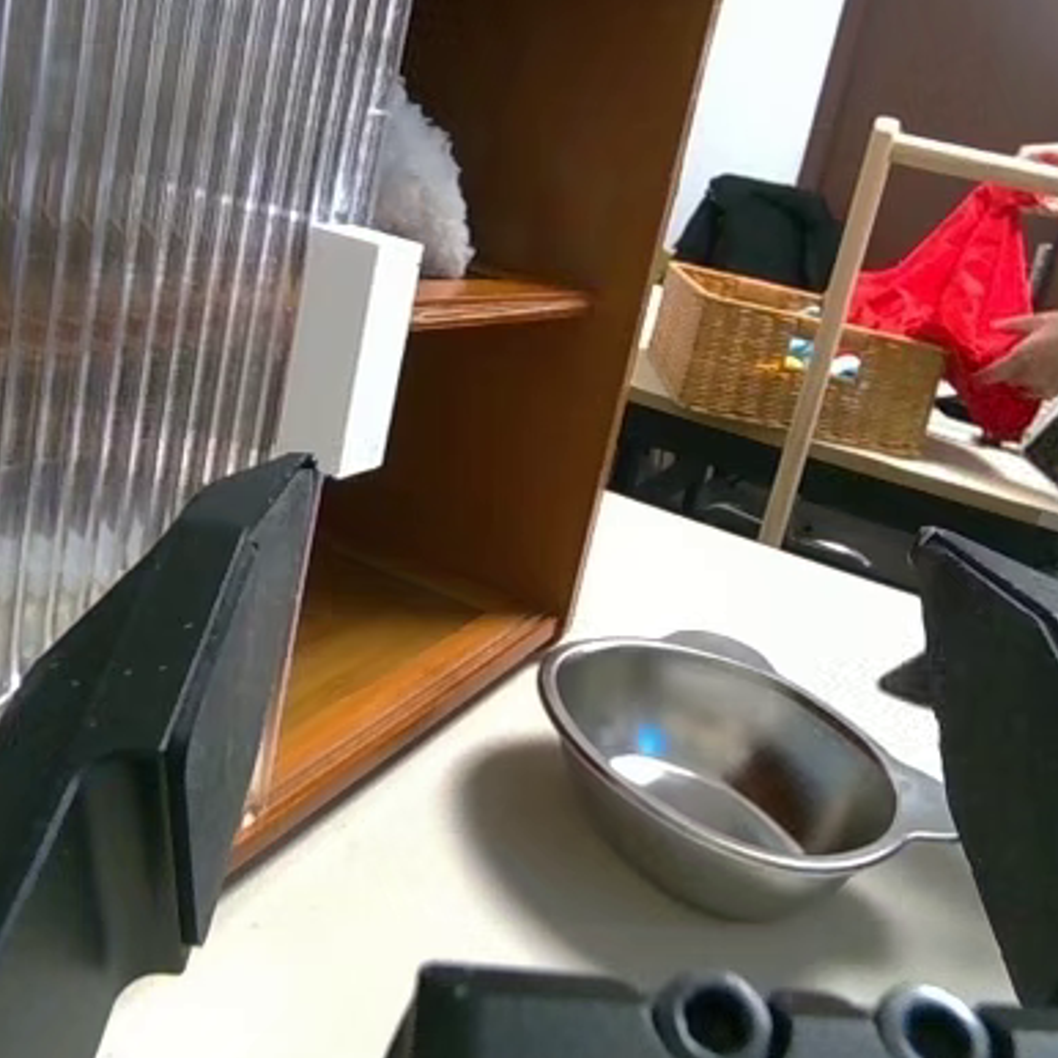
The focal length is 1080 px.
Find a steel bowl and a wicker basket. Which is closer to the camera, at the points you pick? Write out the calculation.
Steel bowl: pixel (744, 796), depth ≈ 43.6 cm
Wicker basket: pixel (724, 327), depth ≈ 113.9 cm
Depths: 43.6 < 113.9
Answer: steel bowl
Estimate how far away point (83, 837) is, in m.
0.069
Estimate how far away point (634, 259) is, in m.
0.470
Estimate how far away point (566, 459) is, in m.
0.506
